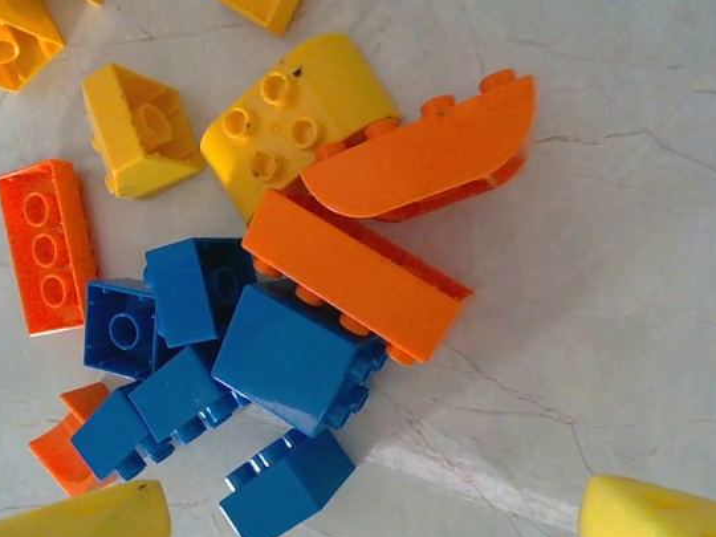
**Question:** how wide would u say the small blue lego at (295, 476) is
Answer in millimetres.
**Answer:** 24

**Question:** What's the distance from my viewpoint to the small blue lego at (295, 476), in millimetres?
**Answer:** 156

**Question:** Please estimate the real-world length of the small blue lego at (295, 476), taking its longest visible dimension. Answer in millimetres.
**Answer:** 42

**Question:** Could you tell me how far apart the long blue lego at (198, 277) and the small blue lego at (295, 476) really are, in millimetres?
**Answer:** 67

